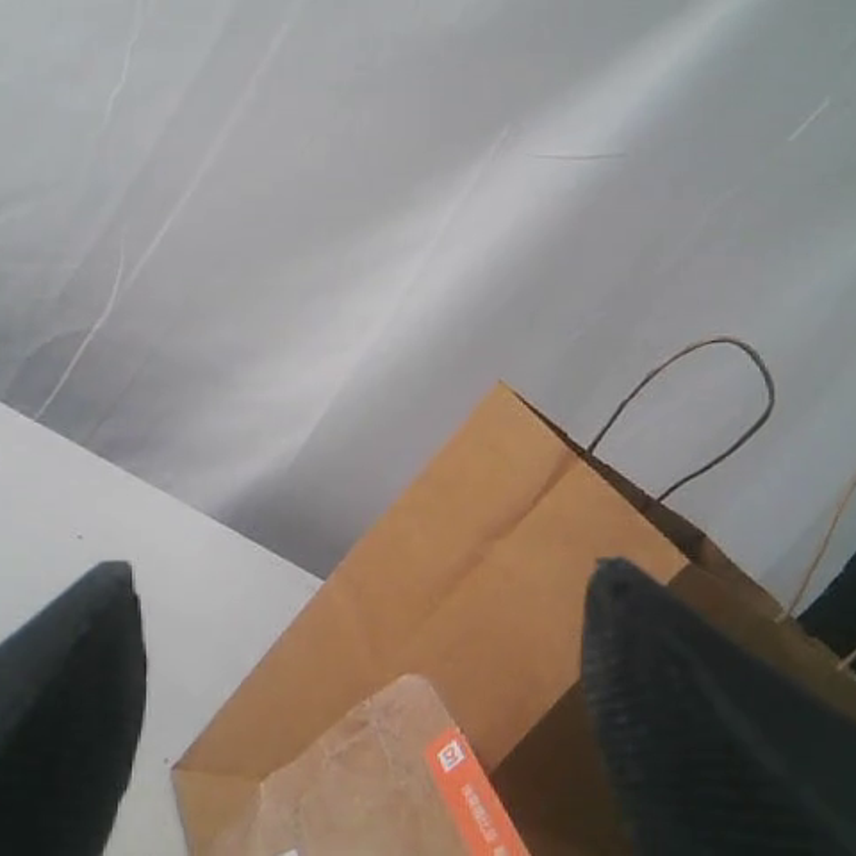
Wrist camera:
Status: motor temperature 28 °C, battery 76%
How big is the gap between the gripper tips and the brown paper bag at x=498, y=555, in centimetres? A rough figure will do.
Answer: approx 26 centimeters
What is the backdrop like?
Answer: A wrinkled grey-white sheet
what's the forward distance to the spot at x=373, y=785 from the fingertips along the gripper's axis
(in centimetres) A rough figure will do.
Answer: The spot at x=373, y=785: 13 centimeters.
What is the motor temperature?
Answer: 28 °C
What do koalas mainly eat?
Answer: Eucalyptus leaves
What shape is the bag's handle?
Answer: A curved loop
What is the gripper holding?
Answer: Nothing that can be seen
